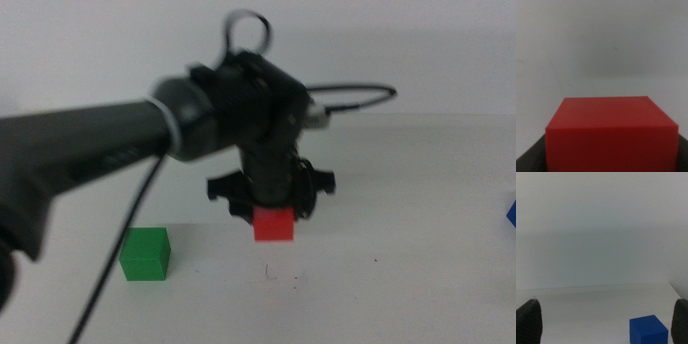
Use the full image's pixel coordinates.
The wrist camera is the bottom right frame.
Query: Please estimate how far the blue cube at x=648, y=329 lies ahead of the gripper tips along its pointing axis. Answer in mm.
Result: About 183 millimetres, forward only.
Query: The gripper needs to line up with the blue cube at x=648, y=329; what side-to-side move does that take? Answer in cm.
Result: From here, 7.6 centimetres right.
